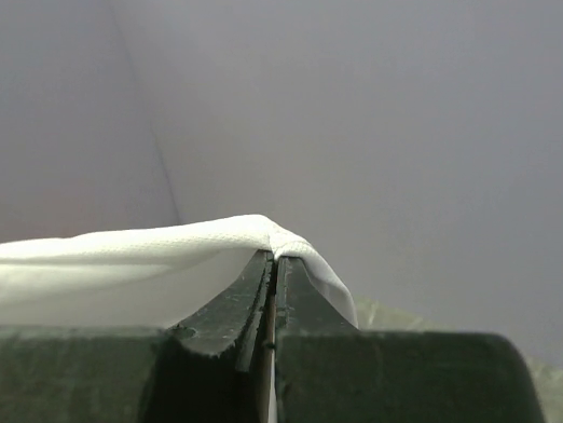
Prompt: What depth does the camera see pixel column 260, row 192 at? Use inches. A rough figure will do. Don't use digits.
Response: Thirty-six inches

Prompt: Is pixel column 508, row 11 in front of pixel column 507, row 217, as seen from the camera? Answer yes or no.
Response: Yes

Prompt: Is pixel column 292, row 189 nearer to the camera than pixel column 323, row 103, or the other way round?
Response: Pixel column 323, row 103

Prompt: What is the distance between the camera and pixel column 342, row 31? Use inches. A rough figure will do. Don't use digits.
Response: Twenty-four inches

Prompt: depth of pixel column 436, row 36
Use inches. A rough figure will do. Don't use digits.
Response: Twenty-one inches

